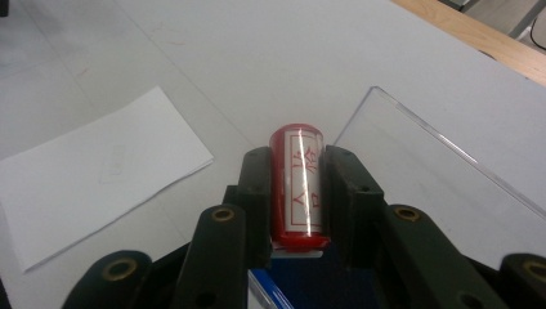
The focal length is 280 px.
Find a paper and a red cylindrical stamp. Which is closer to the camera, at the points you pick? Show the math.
Paper: at (80, 179), depth ≈ 22.6 cm
Red cylindrical stamp: at (296, 144), depth ≈ 9.8 cm
Comparison: 9.8 < 22.6
Answer: red cylindrical stamp
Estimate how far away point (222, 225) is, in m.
0.066
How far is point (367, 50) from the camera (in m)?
0.328
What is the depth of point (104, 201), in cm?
21.6
